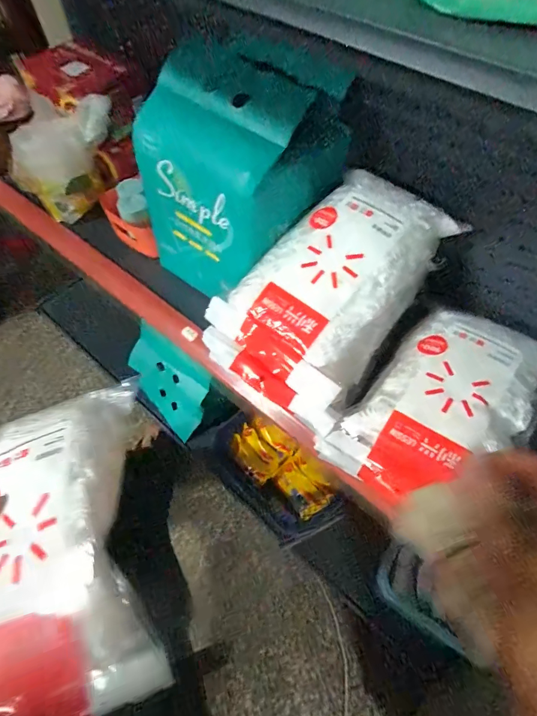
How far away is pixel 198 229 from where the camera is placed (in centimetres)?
52.6

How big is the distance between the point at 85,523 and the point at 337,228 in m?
0.389

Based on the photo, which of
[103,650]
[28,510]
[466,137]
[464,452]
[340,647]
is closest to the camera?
[103,650]

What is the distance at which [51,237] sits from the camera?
0.692 metres

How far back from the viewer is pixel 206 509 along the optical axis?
0.877m

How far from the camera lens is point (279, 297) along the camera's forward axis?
1.455 ft

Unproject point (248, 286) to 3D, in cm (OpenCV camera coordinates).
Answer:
(-2.4, -8.5, 46.4)

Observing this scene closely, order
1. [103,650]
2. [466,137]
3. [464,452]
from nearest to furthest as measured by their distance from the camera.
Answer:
[103,650]
[464,452]
[466,137]

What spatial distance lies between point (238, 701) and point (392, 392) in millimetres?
647

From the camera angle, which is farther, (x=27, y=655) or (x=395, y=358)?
(x=395, y=358)

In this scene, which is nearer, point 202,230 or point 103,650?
point 103,650

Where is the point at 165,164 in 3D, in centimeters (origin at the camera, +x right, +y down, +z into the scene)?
(-12.6, -23.7, 47.8)

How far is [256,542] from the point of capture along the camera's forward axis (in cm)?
84.0

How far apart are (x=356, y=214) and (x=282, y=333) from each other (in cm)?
16.4

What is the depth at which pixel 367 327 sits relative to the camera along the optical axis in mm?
438

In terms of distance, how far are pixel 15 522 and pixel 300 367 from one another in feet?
0.971

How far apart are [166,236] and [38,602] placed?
48.2cm

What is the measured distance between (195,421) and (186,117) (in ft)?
1.955

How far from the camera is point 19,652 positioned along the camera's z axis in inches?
10.51

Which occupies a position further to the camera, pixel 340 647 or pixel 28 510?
pixel 340 647

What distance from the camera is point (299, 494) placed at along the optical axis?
739 mm

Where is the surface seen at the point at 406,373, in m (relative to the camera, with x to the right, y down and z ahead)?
(0.159, 0.019, 0.447)

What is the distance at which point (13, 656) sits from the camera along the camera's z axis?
266 millimetres
